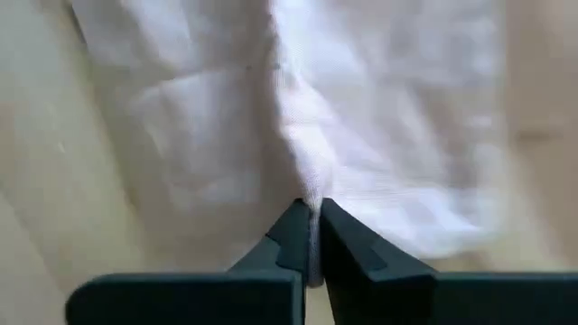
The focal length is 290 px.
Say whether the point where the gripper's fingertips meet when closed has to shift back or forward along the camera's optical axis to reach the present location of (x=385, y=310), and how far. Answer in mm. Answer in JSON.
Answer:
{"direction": "back", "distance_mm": 58}

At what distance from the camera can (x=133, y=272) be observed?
0.569 feet

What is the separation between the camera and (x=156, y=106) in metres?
0.154

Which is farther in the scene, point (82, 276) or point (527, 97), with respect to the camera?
point (82, 276)

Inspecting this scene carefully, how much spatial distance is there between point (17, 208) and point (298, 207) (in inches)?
7.05

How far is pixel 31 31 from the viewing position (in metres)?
0.159

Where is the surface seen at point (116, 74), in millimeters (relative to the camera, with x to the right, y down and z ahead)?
(-93, -48, 156)

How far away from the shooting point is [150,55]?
15.0cm

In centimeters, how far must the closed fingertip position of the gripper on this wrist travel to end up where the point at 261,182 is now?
5.3

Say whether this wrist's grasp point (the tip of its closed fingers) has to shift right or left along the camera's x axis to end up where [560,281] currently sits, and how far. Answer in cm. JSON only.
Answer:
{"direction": "right", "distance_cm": 2.2}

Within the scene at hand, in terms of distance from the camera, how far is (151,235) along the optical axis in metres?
0.166

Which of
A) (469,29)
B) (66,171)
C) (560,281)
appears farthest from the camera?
(66,171)

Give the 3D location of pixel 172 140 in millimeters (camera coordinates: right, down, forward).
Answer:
(-62, -13, 154)

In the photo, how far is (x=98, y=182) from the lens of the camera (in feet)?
0.542

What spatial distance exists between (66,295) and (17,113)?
4.32 inches

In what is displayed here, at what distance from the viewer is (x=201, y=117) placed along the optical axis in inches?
6.07

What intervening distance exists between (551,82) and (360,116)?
0.095m

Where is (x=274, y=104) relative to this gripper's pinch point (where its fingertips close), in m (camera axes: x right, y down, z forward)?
(-0.018, -0.048, 0.036)

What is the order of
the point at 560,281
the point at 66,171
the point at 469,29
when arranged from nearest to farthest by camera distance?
the point at 560,281
the point at 469,29
the point at 66,171

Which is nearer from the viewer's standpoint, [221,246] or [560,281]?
[560,281]

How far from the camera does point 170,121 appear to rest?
0.505 ft

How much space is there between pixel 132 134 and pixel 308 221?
0.121m

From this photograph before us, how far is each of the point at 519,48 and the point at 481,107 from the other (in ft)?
0.110

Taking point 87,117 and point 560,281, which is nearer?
point 560,281

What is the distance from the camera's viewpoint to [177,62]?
151mm

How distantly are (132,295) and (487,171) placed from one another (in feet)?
0.548

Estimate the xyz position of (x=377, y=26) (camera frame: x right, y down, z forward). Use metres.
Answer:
(0.044, -0.069, 0.146)
